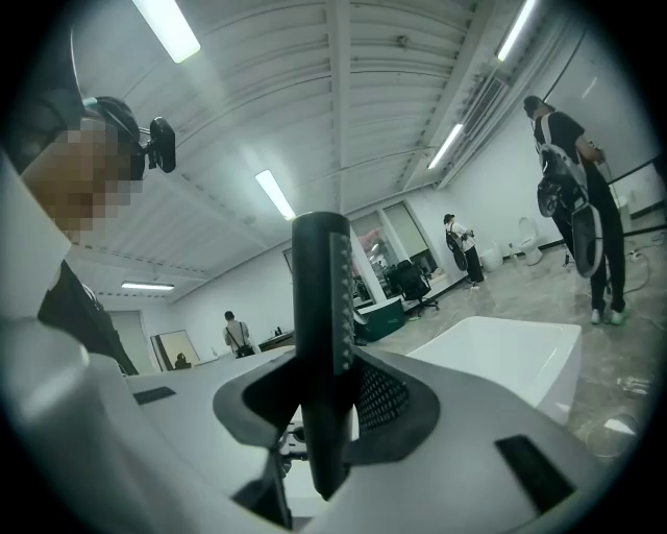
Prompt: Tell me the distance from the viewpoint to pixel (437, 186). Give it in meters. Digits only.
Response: 3.435

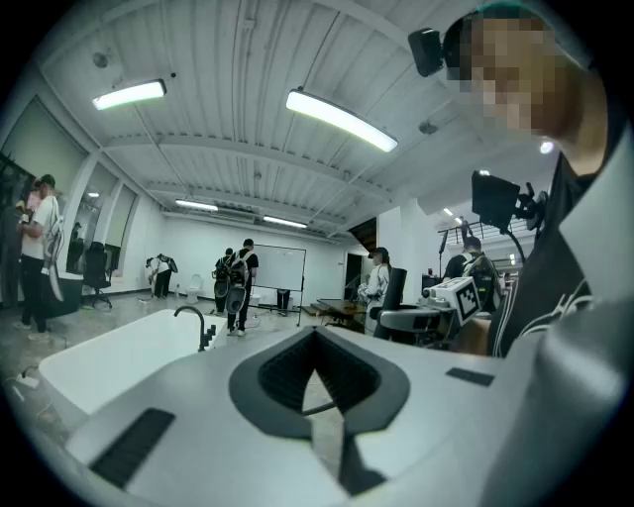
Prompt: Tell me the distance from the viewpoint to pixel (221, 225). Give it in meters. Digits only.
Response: 4.215

